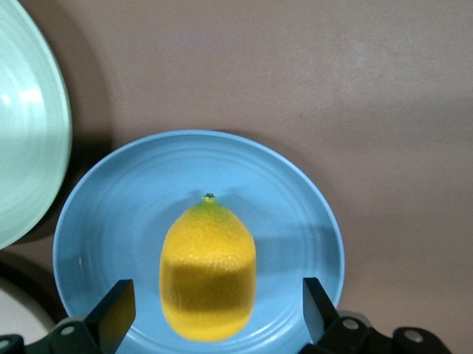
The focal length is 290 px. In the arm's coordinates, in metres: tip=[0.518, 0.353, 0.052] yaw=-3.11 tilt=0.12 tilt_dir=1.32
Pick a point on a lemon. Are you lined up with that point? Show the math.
Lemon: at (208, 265)
Going straight down, the gripper lands at: (219, 282)
Offset right in the picture ≈ -0.004 m
Offset up in the picture ≈ 0.016 m
Picture right, in the arm's axes = (cos(yaw), sin(yaw)) = (cos(-3.11), sin(-3.11)) = (-1.000, -0.032)
Picture up, in the arm's axes = (-sin(yaw), cos(yaw)) = (0.032, -1.000)
Move = offset right * picture right + offset up * picture up = -0.004 * (-1.000, -0.032) + 0.016 * (0.032, -1.000) = (0.005, -0.016) m
New position = tip + move = (0.518, 0.353) + (0.005, -0.016) = (0.523, 0.337) m
Length of the move = sqrt(0.005^2 + (-0.016)^2) = 0.017 m
Lined up (within 0.02 m)? 0.017 < 0.02, so yes
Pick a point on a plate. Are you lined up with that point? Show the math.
Plate: at (119, 213)
Going straight down, the gripper lands at: (219, 282)
Offset right in the picture ≈ -0.072 m
Offset up in the picture ≈ 0.027 m
Picture right, in the arm's axes = (cos(yaw), sin(yaw)) = (cos(-3.11), sin(-3.11)) = (-1.000, -0.032)
Picture up, in the arm's axes = (-sin(yaw), cos(yaw)) = (0.032, -1.000)
Move = offset right * picture right + offset up * picture up = -0.072 * (-1.000, -0.032) + 0.027 * (0.032, -1.000) = (0.073, -0.025) m
New position = tip + move = (0.518, 0.353) + (0.073, -0.025) = (0.591, 0.328) m
Length of the move = sqrt(0.073^2 + (-0.025)^2) = 0.077 m
Lined up (within 0.02 m)? 0.077 >= 0.02, so no
